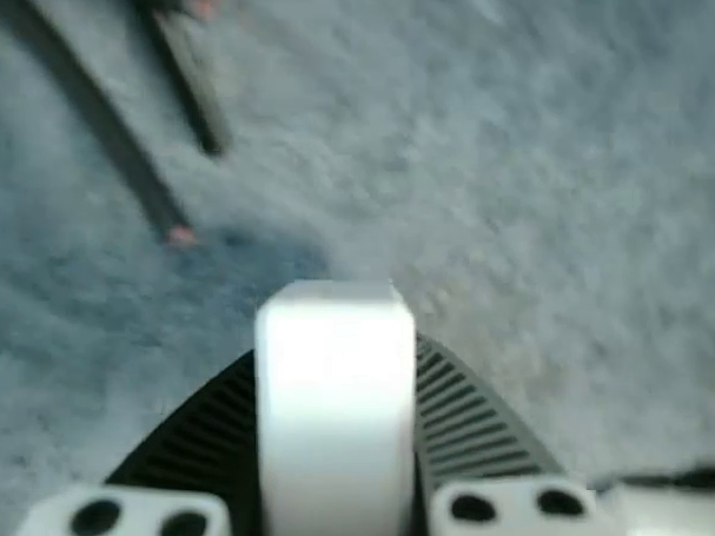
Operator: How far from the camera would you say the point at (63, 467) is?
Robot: Maybe 0.152 m.
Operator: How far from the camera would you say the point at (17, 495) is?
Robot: Maybe 0.155 m.
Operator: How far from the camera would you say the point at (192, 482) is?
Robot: Maybe 0.084 m.
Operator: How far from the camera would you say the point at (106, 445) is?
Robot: Maybe 0.150 m.
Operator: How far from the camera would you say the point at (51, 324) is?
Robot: Maybe 0.133 m.
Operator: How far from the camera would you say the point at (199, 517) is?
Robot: Maybe 0.073 m.
